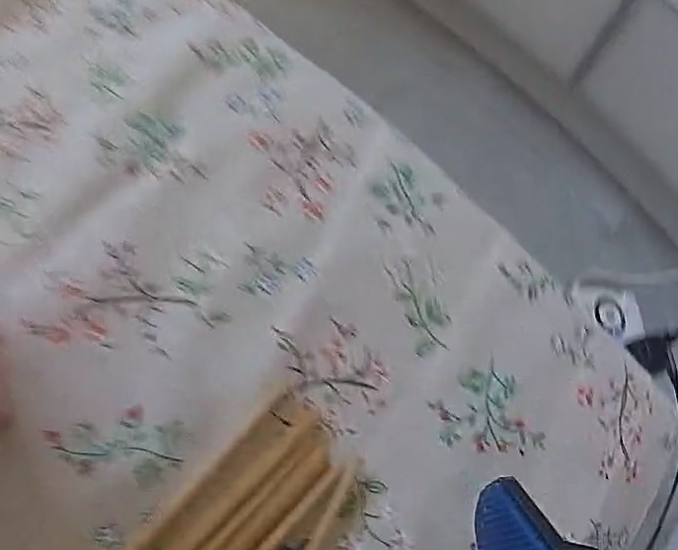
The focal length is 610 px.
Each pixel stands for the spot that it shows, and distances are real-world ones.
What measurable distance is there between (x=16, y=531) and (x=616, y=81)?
2.322 ft

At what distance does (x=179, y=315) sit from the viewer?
0.809 ft

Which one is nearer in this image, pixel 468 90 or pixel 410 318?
pixel 410 318

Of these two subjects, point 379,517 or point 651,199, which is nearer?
point 379,517

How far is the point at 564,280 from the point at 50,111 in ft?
1.829

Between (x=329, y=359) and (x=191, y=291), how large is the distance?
2.56 inches

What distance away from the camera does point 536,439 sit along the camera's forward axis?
0.856 feet

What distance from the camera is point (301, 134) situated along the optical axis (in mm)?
306

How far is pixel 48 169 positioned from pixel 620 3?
0.598m

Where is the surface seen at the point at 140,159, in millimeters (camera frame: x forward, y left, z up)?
(277, 93, 57)

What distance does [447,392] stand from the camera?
0.857 ft

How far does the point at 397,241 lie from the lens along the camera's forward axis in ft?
0.947

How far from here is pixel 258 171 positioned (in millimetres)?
289

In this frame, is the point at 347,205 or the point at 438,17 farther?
the point at 438,17

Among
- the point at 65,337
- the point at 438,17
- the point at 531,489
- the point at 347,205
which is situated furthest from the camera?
the point at 438,17

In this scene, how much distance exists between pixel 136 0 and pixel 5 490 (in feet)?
0.952

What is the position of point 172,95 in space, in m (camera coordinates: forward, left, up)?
(0.300, 0.084, 0.095)

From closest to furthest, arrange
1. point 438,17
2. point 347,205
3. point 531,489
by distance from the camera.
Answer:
point 531,489 < point 347,205 < point 438,17

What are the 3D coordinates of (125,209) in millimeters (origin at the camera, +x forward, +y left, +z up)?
(263, 96, 31)

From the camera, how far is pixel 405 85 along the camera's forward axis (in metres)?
0.736

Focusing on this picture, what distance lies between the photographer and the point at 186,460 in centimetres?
22.0

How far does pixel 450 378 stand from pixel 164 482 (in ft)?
0.427

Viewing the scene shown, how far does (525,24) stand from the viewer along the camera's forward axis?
68.0 cm
